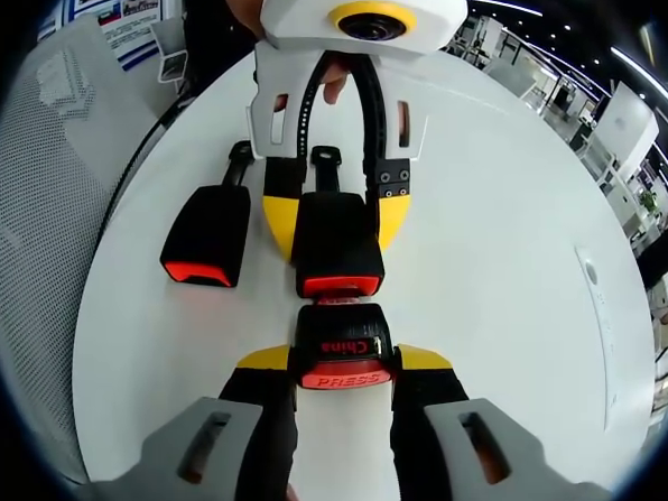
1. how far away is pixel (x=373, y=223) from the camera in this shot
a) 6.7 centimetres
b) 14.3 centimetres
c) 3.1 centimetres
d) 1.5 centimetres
b)
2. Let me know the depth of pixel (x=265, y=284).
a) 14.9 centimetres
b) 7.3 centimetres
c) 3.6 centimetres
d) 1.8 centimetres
a)
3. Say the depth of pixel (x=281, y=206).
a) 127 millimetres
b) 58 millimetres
a)
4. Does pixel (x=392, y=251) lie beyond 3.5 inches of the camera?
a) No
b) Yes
b)
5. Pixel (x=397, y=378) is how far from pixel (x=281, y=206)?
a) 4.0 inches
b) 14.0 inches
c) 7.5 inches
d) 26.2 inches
a)
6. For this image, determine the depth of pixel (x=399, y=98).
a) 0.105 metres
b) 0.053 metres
a)
